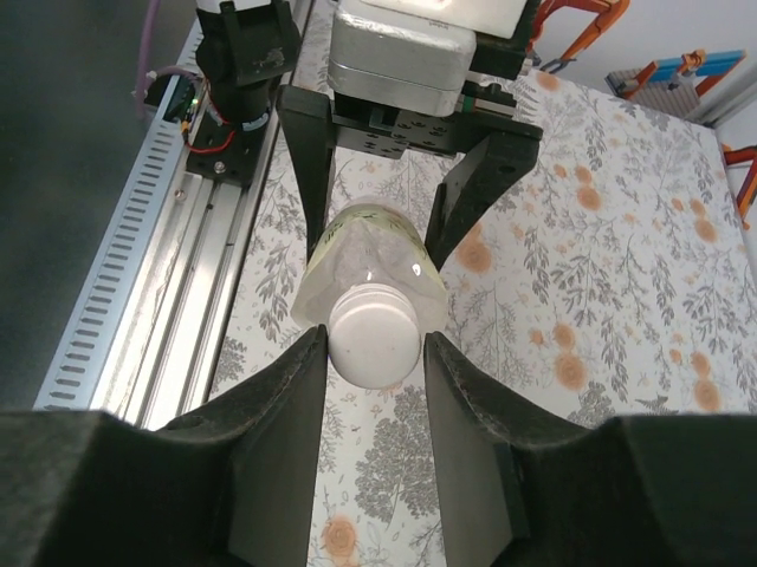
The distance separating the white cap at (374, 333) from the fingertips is 0.5 cm.
